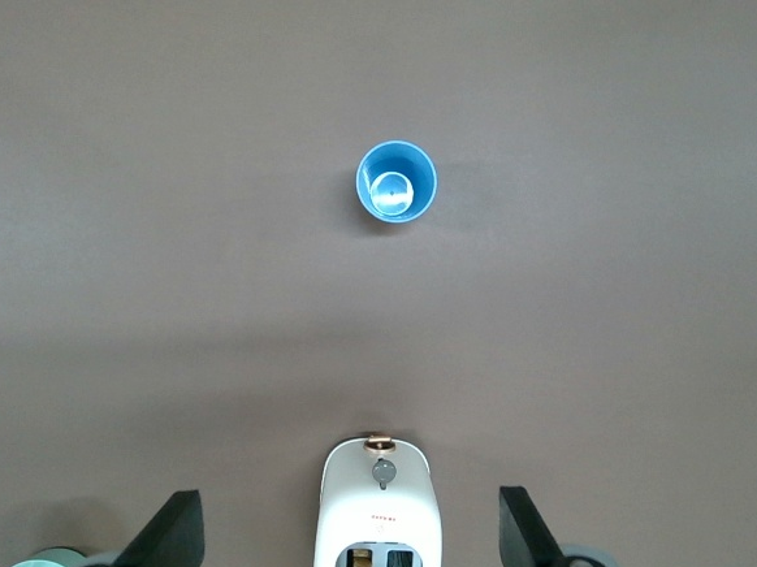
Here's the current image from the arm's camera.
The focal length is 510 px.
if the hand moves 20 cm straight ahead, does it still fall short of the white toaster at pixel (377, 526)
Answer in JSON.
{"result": true}
